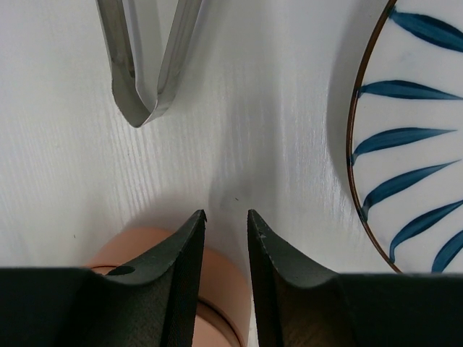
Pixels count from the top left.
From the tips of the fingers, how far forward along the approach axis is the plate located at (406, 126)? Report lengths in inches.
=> 0.6
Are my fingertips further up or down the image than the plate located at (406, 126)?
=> down
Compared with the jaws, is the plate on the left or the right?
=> right
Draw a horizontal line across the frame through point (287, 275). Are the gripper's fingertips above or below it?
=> above
